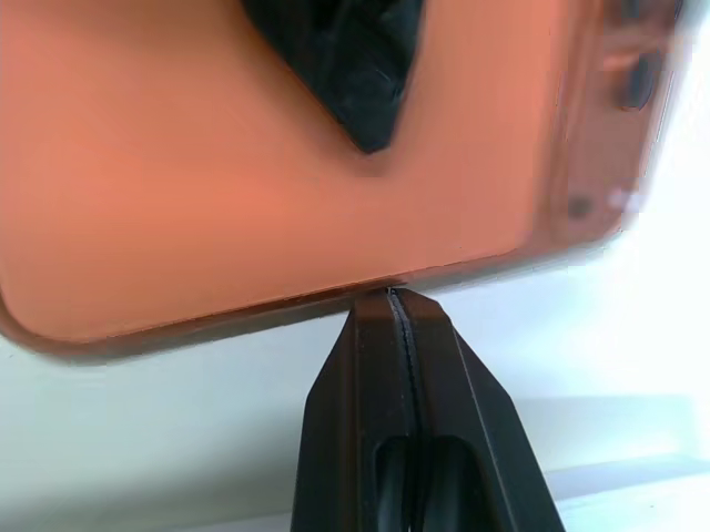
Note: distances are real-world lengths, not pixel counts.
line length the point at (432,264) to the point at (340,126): 0.04 metres
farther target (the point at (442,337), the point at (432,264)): the point at (432,264)
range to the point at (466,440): 0.06 metres
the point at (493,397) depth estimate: 0.07 metres
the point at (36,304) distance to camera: 0.08 metres
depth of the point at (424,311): 0.08 metres
